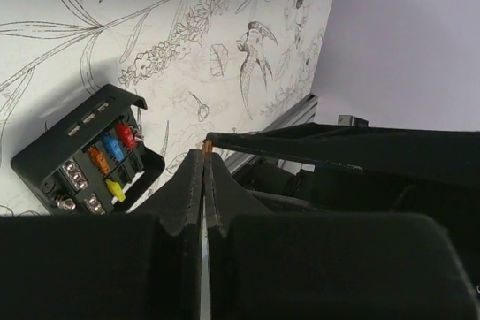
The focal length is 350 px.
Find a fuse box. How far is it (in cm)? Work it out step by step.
Position in the image: (80, 168)
Edges: (43, 204), (139, 129)
Span in pixels = sqrt((139 - 43)^2 + (204 - 129)^2) = 122 px
Physical span ≈ 8.3 cm
Depth = focal length * physical span / span in pixels = 350 * 8.3 / 122 = 23.8 cm
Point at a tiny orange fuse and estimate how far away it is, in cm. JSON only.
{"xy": [96, 156], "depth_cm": 22.5}
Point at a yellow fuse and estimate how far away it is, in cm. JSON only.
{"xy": [114, 187], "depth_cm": 25.0}
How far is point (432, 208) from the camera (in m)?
0.15
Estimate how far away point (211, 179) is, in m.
0.11
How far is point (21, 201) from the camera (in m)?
0.23
